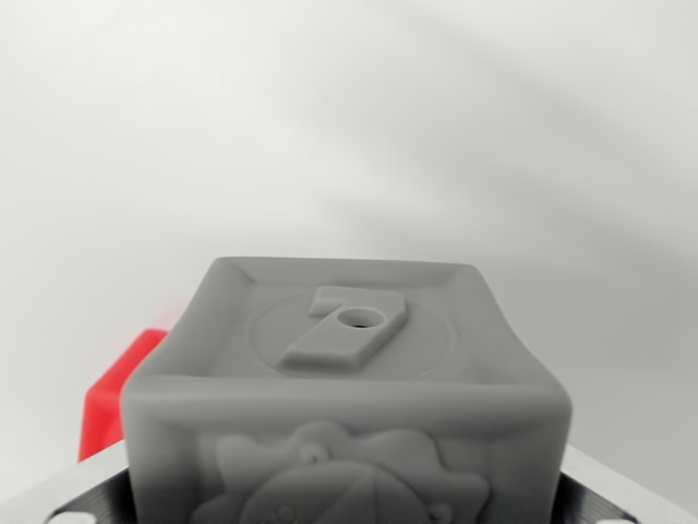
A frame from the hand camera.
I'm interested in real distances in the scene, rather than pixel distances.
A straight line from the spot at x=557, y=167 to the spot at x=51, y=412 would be 0.230 meters long.
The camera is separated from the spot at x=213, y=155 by 0.207 meters.
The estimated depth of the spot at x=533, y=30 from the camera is 0.196 meters.
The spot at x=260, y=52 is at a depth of 0.197 meters.
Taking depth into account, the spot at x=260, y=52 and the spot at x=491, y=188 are 0.098 meters apart.
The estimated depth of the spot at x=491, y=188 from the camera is 0.211 meters.
